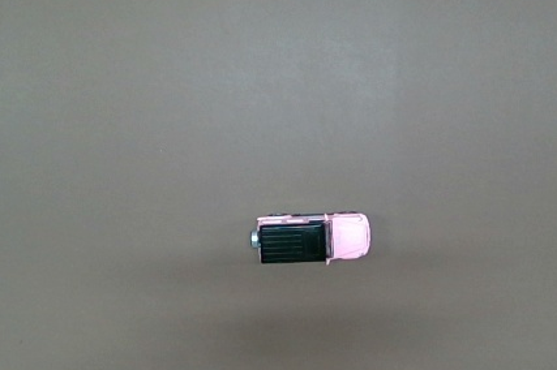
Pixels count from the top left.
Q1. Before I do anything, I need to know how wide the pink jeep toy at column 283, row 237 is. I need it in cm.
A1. It measures about 5.1 centimetres.

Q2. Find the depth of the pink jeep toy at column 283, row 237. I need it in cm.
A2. It's about 53.9 centimetres away.

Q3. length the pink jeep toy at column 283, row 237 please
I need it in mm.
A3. About 130 millimetres, I think.

